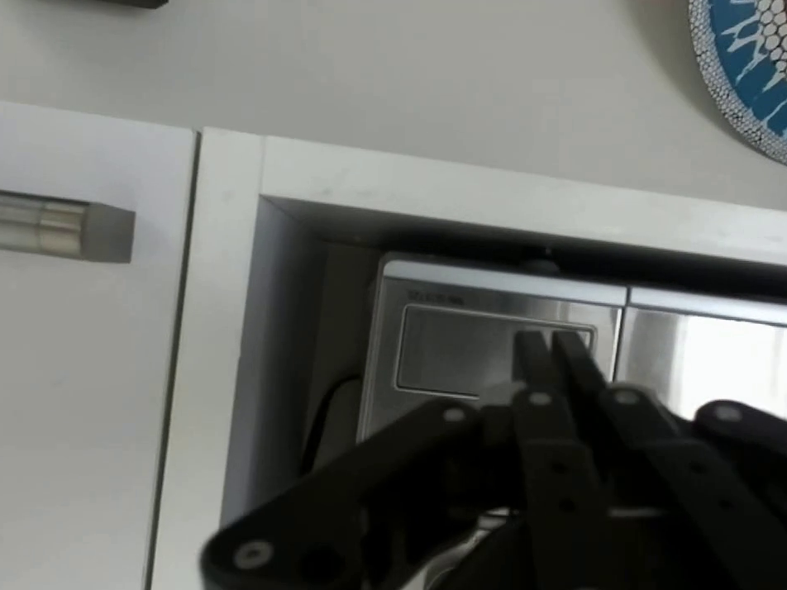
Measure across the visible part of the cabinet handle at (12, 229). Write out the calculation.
True size ≈ 1.5 cm
Opposite edges: (10, 250), (17, 193)
Apparent size = √((17 − 10)² + (250 − 193)²) = 57 px
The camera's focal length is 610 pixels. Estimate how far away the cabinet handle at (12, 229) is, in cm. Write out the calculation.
Depth = focal length × true size / apparent size = 610 × 1.5 / 57 = 16.1 cm
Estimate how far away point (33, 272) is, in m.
0.18
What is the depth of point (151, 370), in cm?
19.2
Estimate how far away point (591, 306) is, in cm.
21.3
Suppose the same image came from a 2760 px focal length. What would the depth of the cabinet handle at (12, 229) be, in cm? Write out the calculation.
Depth = focal length × true size / apparent size = 2760 × 1.5 / 57 = 72.6 cm
